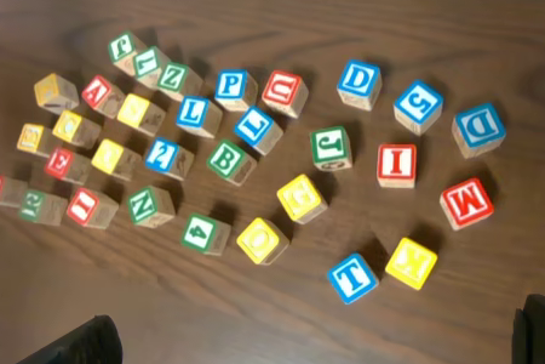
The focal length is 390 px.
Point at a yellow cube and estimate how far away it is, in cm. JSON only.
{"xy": [300, 197], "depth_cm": 33.7}
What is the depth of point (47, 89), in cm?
44.0
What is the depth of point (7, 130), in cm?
48.8
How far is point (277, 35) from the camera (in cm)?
41.0
